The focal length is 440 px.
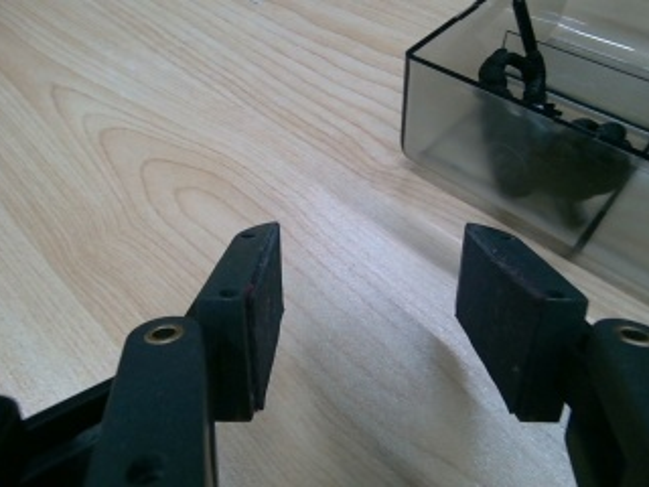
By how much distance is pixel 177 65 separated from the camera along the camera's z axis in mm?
203

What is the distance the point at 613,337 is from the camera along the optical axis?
64 millimetres

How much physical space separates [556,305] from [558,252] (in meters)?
0.07

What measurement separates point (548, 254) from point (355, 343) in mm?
64

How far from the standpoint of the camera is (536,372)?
0.234 ft

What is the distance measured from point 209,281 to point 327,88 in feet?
0.44

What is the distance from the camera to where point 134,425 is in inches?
2.03

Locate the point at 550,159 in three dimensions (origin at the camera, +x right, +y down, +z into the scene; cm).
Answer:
(5.6, -2.1, 10.8)

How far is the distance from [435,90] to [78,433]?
0.355 feet

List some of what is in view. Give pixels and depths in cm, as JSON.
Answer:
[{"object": "box wall", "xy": [558, 193], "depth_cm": 11.5}]

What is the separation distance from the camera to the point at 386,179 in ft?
0.50

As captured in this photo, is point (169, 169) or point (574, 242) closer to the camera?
point (574, 242)

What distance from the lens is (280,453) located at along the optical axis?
103mm

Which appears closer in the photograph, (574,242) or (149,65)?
(574,242)

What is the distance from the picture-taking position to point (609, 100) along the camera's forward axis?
16.8 cm

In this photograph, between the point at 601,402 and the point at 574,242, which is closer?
the point at 601,402

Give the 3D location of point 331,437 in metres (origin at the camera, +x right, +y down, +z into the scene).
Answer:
(0.002, 0.046, 0.104)

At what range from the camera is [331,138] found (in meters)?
0.17
